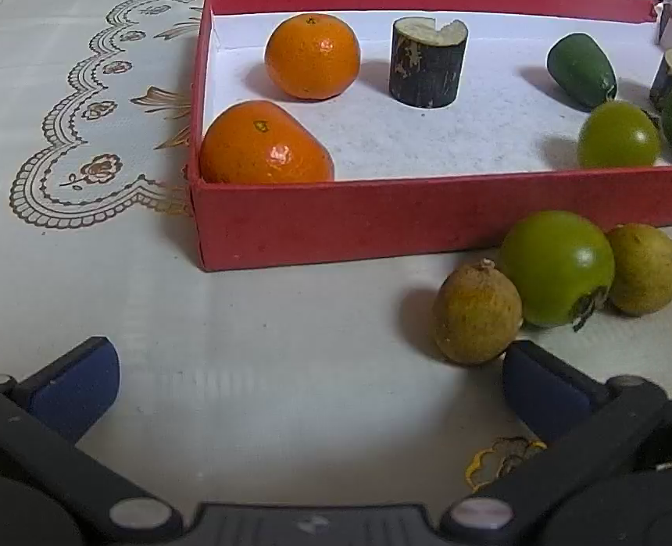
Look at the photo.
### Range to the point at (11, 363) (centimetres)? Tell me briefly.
The point at (11, 363) lies at roughly 15cm from the camera.

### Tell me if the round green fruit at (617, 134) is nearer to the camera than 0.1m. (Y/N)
N.

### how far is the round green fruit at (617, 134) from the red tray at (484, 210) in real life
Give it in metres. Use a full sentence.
The round green fruit at (617, 134) lies at a distance from the red tray at (484, 210) of about 0.08m.

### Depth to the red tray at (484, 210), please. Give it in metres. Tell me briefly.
The red tray at (484, 210) is at a depth of 0.18m.

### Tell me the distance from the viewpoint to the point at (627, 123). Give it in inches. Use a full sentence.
From where the picture was taken, the point at (627, 123) is about 8in away.

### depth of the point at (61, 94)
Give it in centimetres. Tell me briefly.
The depth of the point at (61, 94) is 27cm.

